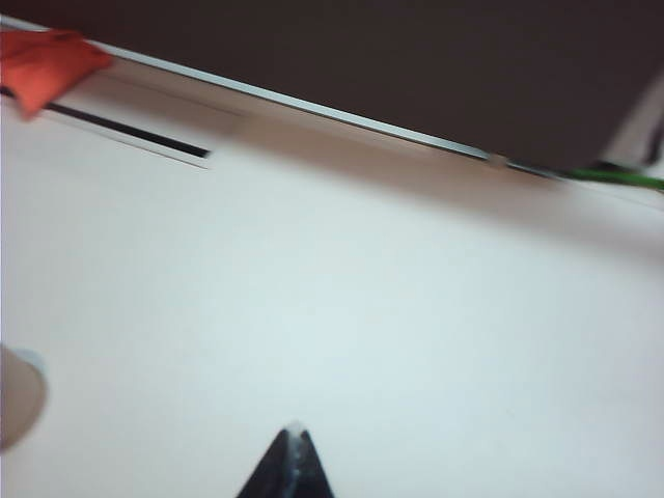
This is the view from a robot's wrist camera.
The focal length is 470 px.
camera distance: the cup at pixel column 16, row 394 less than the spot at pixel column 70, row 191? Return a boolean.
true
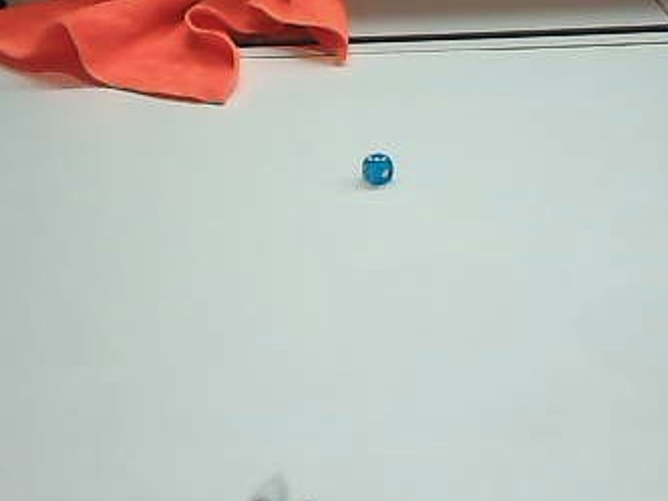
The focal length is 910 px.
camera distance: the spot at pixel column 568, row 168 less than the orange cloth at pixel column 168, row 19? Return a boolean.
true
